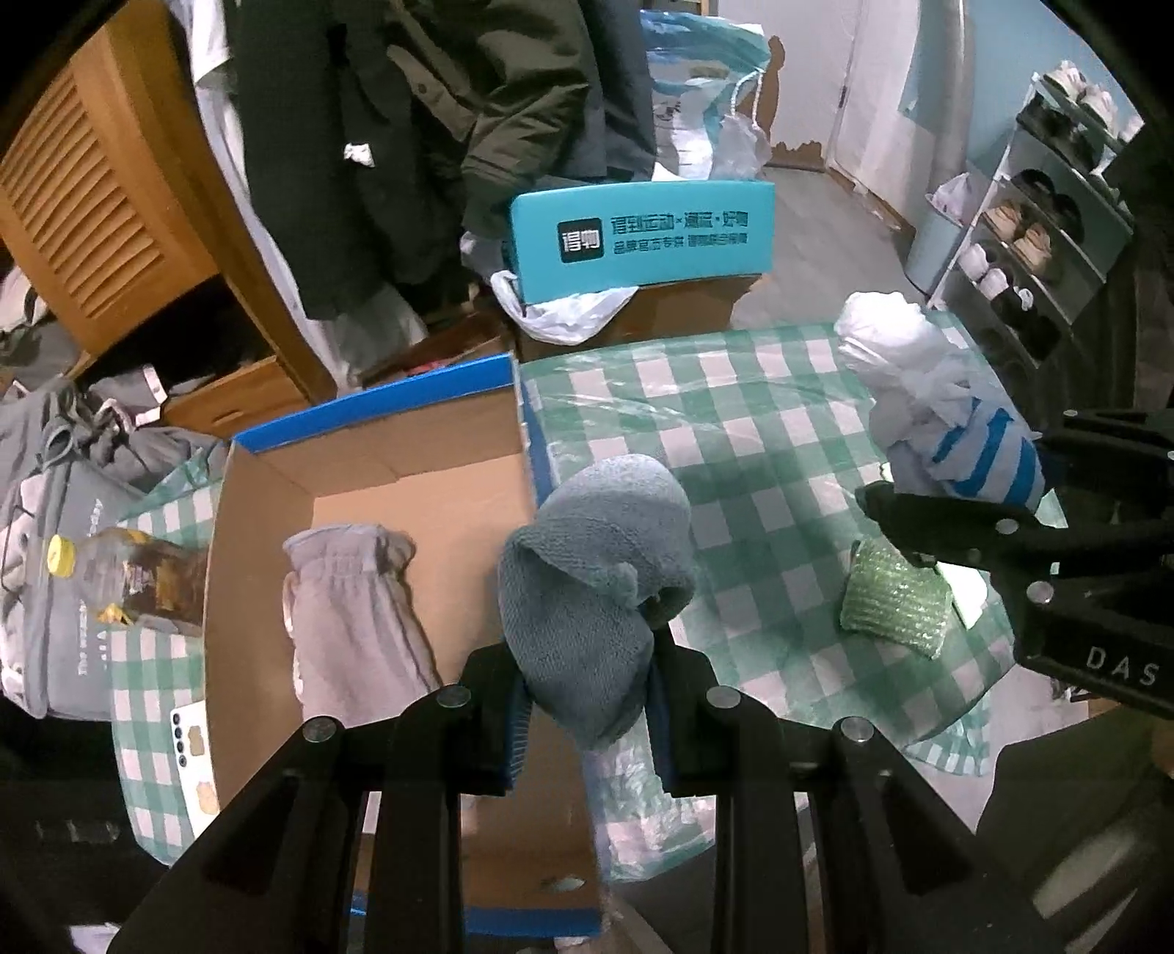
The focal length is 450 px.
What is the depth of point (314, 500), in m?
0.347
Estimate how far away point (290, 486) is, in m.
0.315
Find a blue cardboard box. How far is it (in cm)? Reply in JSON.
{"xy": [577, 240], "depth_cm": 44.7}
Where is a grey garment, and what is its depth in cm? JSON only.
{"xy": [605, 555], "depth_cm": 8.7}
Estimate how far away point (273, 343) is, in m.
0.600
